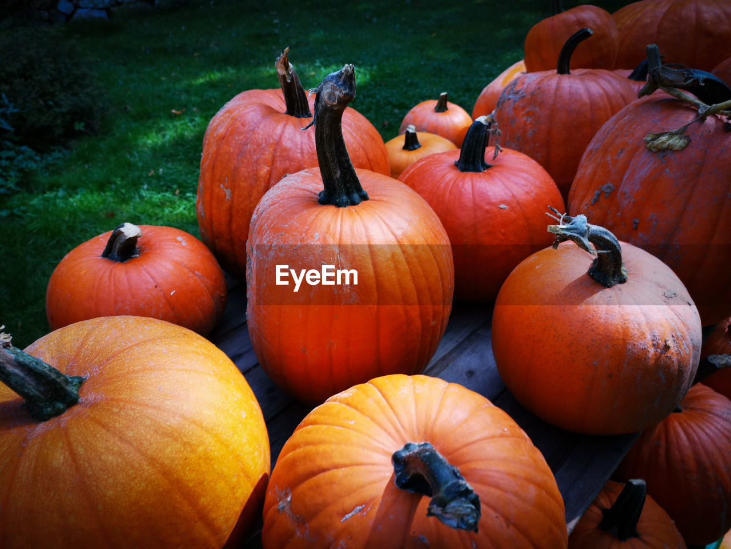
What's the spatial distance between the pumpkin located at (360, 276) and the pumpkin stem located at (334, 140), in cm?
~15.6 centimeters
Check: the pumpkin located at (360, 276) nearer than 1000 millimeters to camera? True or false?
true
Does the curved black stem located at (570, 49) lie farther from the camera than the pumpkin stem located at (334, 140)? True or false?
true
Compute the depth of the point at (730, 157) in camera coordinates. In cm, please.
Its depth is about 74.3 centimeters.
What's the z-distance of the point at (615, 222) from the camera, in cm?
84.5 centimeters.
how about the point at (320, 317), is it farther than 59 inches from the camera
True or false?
false
